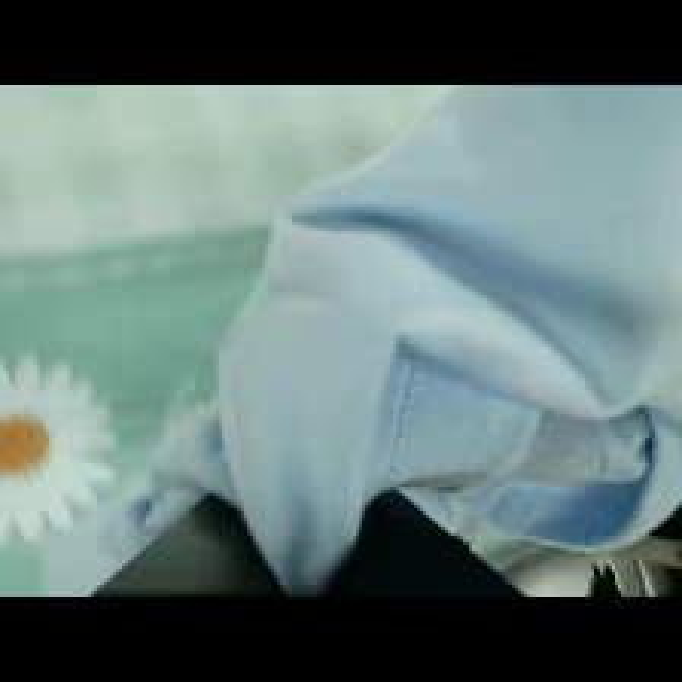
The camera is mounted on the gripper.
> The surface at (x=217, y=339) is how far from the surface at (x=108, y=516)?
14.9 cm.
> the depth at the surface at (x=217, y=339)?
54.2 cm.
> Range to the surface at (x=56, y=576)?
44.4 cm.
> The surface at (x=120, y=223) from the surface at (x=223, y=284), distance?
8.8 cm.
> In this picture, how far from the camera is the surface at (x=223, y=284)?
55.9 cm.
> Between the surface at (x=56, y=576) and the surface at (x=391, y=105), what's the distance?
50.4 cm.
